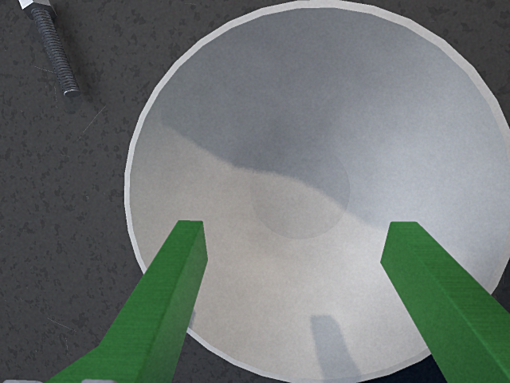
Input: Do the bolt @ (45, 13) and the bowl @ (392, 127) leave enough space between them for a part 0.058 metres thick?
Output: Yes.
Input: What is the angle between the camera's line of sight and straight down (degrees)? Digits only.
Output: 13
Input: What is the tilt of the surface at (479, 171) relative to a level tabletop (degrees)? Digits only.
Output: 76
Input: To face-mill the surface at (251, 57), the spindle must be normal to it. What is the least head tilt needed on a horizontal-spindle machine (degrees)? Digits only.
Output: 18
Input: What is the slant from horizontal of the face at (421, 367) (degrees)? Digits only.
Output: 90
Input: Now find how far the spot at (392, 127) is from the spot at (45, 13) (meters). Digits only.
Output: 0.264
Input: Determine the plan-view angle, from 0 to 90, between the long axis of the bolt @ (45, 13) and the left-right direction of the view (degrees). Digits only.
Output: 69
